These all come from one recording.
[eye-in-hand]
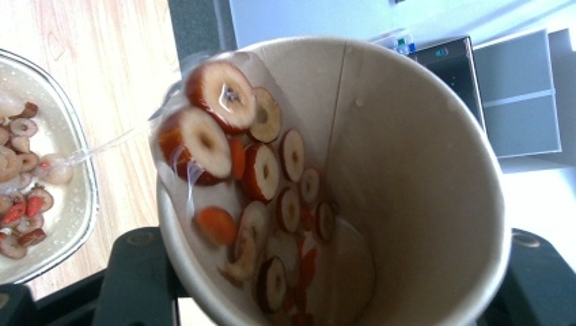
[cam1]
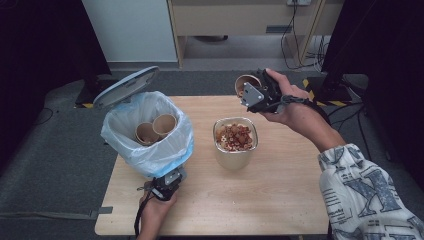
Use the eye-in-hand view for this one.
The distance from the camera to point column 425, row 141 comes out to 85 millimetres.
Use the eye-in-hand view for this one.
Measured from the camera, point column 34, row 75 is 194 millimetres away.
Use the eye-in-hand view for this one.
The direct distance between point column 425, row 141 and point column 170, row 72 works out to 469 millimetres.
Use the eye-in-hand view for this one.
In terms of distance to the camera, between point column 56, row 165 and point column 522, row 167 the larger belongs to point column 522, row 167.
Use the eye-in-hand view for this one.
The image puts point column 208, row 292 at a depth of 55 millimetres.
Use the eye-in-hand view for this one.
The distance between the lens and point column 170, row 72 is 472 millimetres.
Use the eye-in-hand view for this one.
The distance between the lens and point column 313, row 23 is 1414 millimetres.
